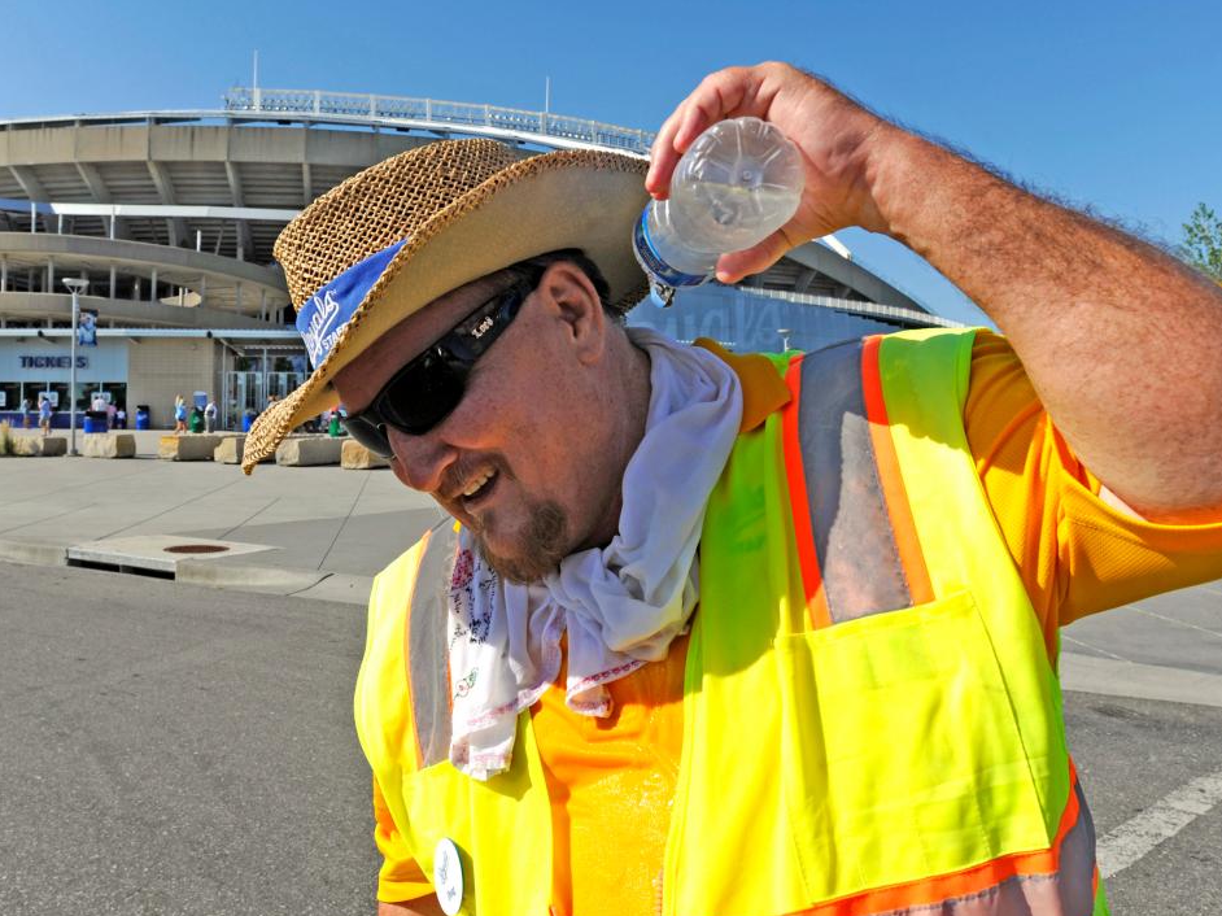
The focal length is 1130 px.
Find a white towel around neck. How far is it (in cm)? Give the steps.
Pixel: (603, 580)
Endpoints: (455, 766), (734, 375)
Apparent size = sqrt((734 - 455)^2 + (766 - 375)^2) = 480 px
True size: about 30.3 cm
Distance = focal length * true size / apparent size = 1130 * 30.3 / 480 = 71.3 cm
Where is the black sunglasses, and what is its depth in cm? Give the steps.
Pixel: (436, 375)
Endpoints: (365, 445), (537, 277)
Apparent size = sqrt((537 - 365)^2 + (445 - 277)^2) = 240 px
True size: about 16.0 cm
Distance = focal length * true size / apparent size = 1130 * 16.0 / 240 = 75.3 cm
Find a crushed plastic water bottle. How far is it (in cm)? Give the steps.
Pixel: (718, 203)
Endpoints: (647, 277), (784, 134)
Apparent size = sqrt((784 - 647)^2 + (277 - 134)^2) = 198 px
True size: about 12.9 cm
Distance = focal length * true size / apparent size = 1130 * 12.9 / 198 = 73.6 cm
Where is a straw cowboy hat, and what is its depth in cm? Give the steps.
Pixel: (441, 247)
Endpoints: (248, 432), (637, 157)
Apparent size = sqrt((637 - 248)^2 + (432 - 157)^2) = 476 px
True size: about 31.8 cm
Distance = focal length * true size / apparent size = 1130 * 31.8 / 476 = 75.5 cm
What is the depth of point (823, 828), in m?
0.601
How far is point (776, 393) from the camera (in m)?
0.724
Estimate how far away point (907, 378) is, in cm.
67.4
